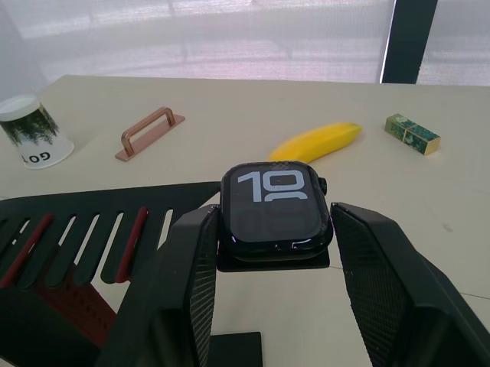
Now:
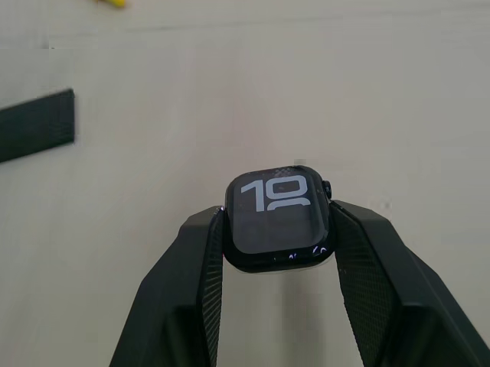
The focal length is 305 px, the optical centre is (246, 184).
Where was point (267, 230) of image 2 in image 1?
moved
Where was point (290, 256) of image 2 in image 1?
on the gripper
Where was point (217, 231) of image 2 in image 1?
on the gripper
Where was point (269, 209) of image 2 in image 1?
moved
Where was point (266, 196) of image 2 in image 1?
moved
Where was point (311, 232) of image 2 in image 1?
on the gripper
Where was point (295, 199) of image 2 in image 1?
moved
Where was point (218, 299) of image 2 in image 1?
on the gripper
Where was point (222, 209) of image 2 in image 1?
on the gripper
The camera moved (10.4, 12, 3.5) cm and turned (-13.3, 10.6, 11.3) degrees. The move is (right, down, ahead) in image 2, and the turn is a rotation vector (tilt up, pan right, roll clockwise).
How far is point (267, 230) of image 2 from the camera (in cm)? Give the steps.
Same point in image 1: it moved, so can't triangulate
Depth ≈ 9.3 cm
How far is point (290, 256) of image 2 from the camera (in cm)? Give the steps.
Same point in image 1: it moves with the camera, so can't triangulate
Depth ≈ 8.8 cm
